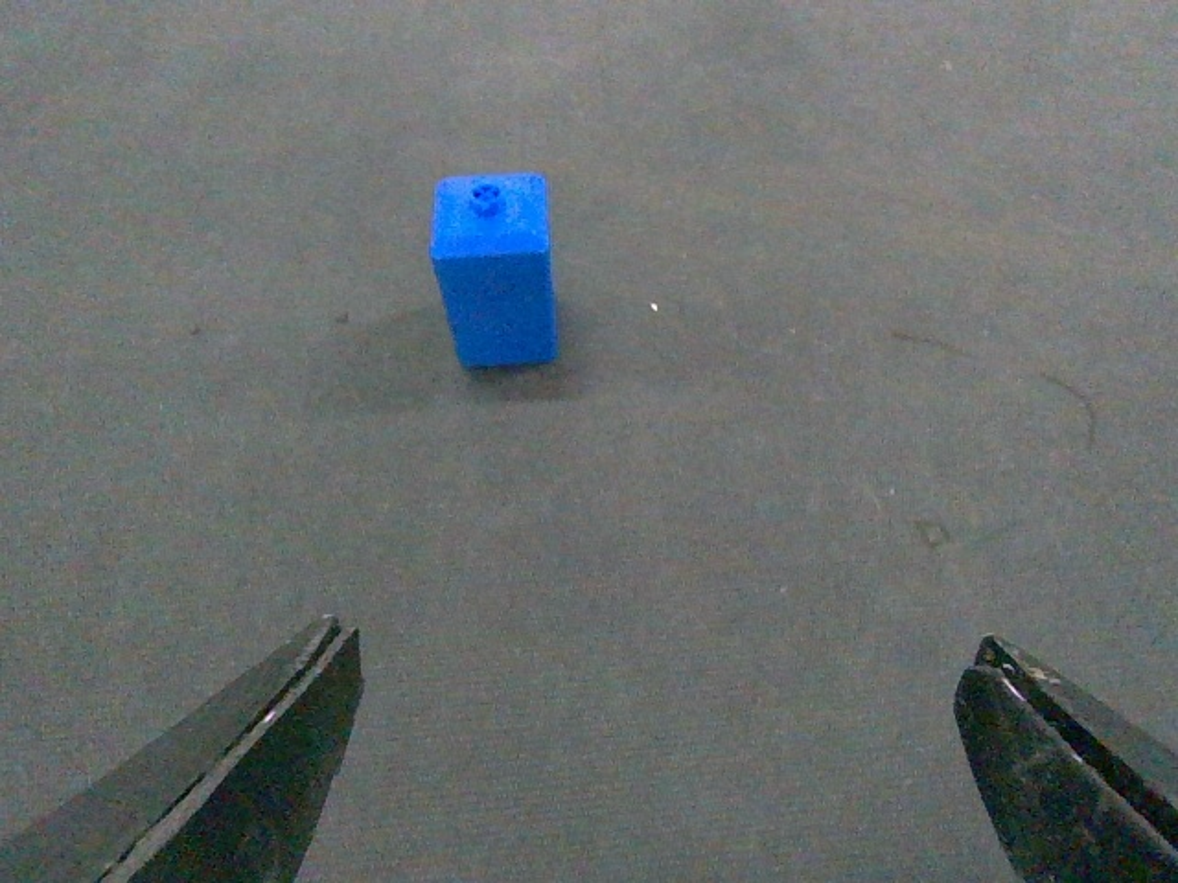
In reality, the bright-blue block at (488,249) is 45 mm wide.
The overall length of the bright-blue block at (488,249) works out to 84 mm.
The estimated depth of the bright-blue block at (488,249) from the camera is 292 mm.
